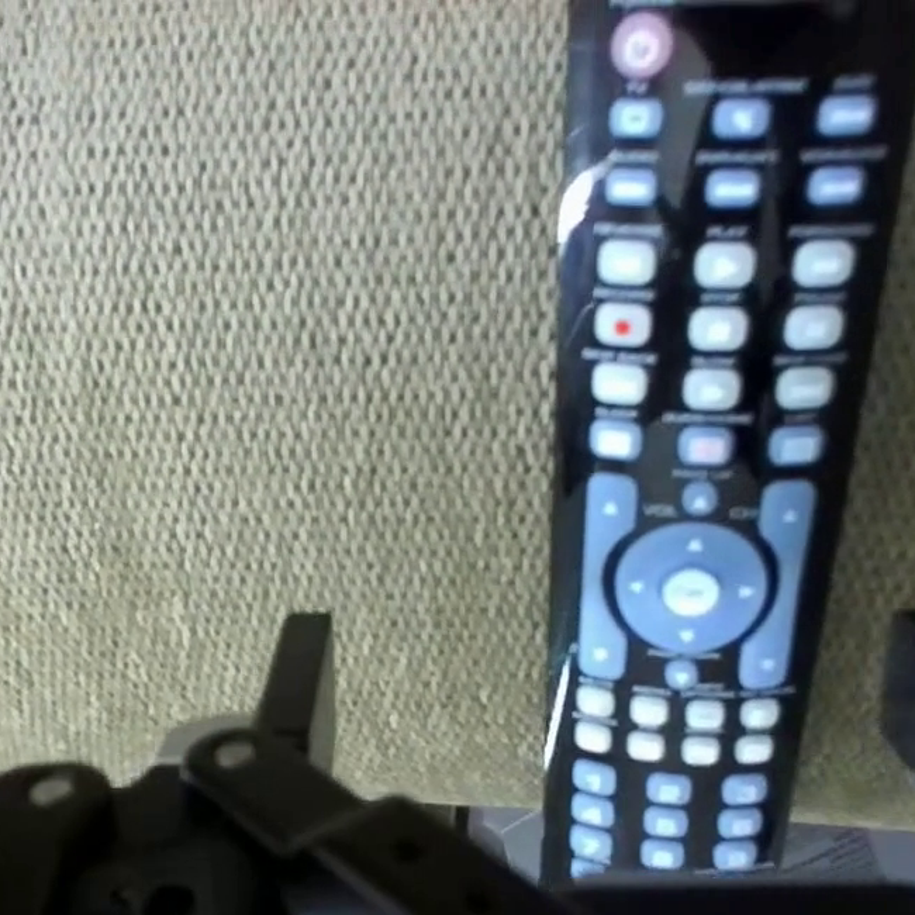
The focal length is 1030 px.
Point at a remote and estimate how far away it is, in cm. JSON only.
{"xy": [742, 96], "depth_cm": 13.3}
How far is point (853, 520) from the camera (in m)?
0.19
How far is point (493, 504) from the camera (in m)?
0.20
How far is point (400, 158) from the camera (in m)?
0.19
